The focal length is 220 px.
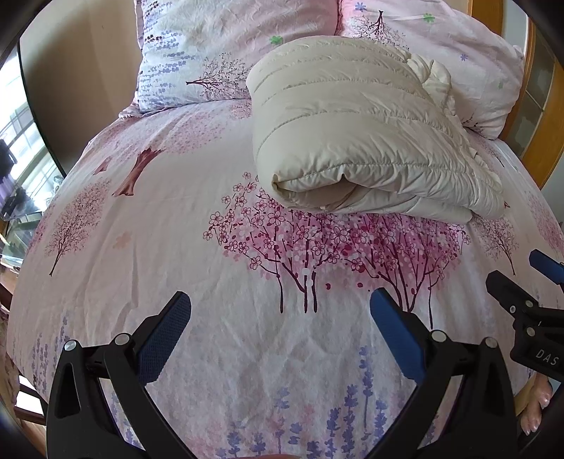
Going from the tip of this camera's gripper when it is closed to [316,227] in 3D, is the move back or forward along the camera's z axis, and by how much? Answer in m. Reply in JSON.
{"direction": "forward", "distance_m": 0.046}

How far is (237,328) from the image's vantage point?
128mm

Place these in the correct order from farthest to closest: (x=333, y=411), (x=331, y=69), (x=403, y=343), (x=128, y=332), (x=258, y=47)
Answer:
1. (x=258, y=47)
2. (x=331, y=69)
3. (x=128, y=332)
4. (x=333, y=411)
5. (x=403, y=343)

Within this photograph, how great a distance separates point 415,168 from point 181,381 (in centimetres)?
20.3

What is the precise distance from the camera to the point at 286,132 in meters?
0.13

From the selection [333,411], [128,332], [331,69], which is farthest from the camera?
[331,69]

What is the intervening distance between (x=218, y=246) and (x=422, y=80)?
291 millimetres

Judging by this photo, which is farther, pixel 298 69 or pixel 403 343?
pixel 298 69

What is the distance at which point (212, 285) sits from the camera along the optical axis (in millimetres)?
146

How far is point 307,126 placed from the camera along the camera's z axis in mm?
124

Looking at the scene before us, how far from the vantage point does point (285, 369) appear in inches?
4.41

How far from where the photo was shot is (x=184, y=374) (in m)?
0.11

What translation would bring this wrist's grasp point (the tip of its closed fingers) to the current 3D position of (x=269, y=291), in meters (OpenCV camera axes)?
(-0.008, 0.007, 0.014)

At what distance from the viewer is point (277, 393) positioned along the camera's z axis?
0.10m

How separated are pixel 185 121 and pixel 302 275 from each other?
1.023ft

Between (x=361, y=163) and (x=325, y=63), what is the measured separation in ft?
0.40

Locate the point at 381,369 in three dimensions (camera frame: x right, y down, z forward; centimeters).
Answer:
(6.5, 9.0, 11.0)

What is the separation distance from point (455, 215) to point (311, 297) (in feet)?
0.51

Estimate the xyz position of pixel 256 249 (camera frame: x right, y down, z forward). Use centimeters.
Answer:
(-1.9, 1.4, 16.4)

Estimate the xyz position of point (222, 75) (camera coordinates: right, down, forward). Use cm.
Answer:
(-10.1, -26.7, 29.5)

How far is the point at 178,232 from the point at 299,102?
0.14 metres

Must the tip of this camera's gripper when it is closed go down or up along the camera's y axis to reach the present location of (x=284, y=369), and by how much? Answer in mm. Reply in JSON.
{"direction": "down", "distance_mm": 49}

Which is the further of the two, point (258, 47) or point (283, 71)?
point (258, 47)

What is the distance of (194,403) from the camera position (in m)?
0.10

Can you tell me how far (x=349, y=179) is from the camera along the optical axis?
122 millimetres

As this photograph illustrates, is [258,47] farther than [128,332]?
Yes

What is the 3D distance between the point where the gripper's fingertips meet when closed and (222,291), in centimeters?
4.3
